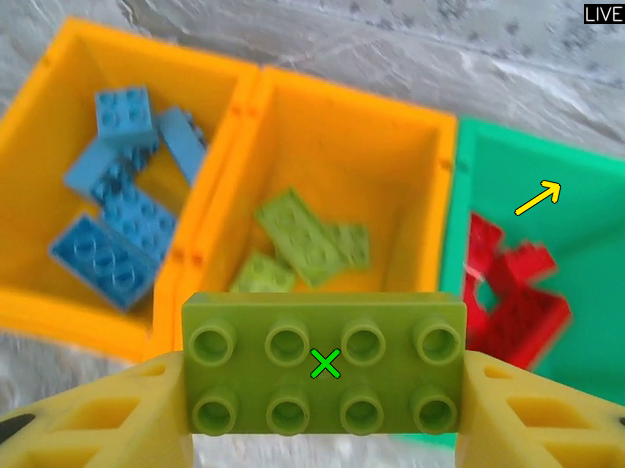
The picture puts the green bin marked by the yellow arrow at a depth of 23.9 centimeters.
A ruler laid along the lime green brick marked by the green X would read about 5.9 centimeters.
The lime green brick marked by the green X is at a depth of 8.2 centimeters.
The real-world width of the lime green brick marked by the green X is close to 3.1 centimeters.
